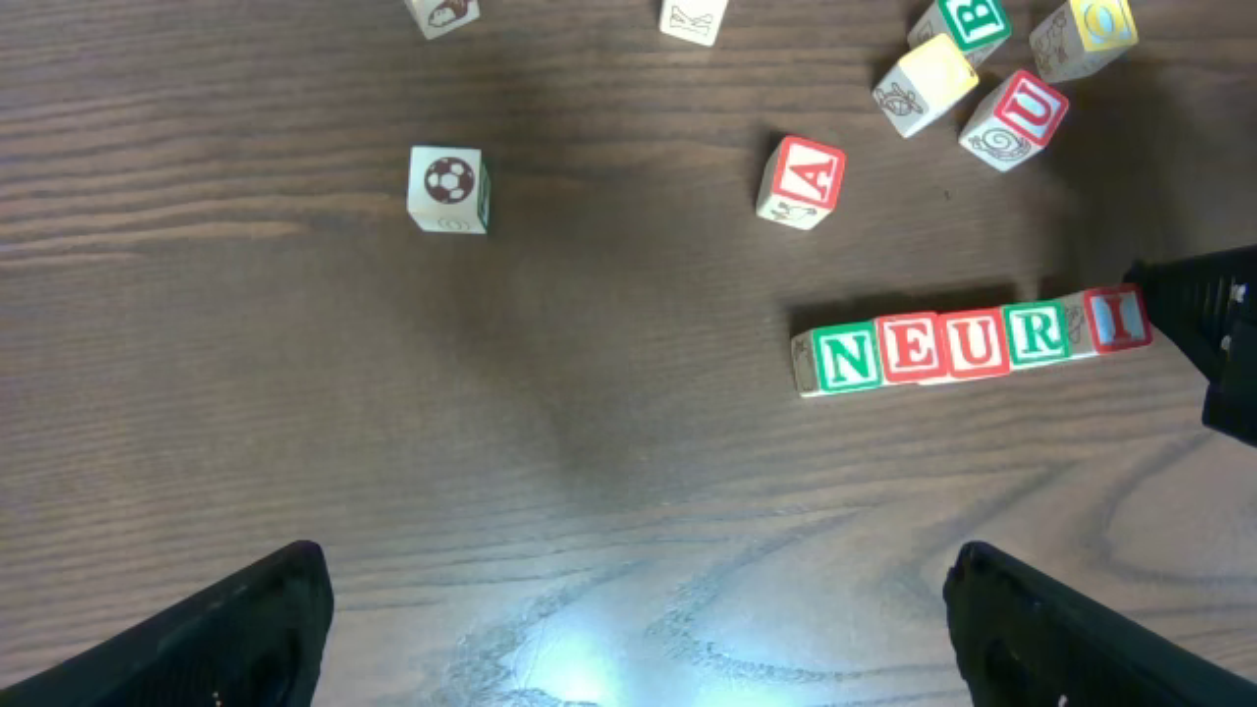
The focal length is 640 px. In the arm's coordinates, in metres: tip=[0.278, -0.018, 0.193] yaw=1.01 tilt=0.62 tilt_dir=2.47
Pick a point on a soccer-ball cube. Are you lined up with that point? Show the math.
Soccer-ball cube: pixel (448, 187)
Going straight down, the gripper lands at: (594, 493)
Error right in the image ≈ -0.066 m
Error up in the image ≈ 0.132 m
Image right, in the arm's axes = (cos(yaw), sin(yaw)) = (cos(1.01), sin(1.01)) = (0.532, 0.847)
Image up, in the arm's axes = (-sin(yaw), cos(yaw)) = (-0.847, 0.532)
Move = error right × image right + error up × image up = -0.066 × (0.532, 0.847) + 0.132 × (-0.847, 0.532) = (-0.147, 0.014) m
Target = tip + move = (0.278, -0.018) + (-0.147, 0.014) = (0.131, -0.004) m
Length of the move = √((-0.147)² + 0.014²) = 0.148 m
Lined up (within 0.02 m)? 0.148 ≥ 0.02, so no
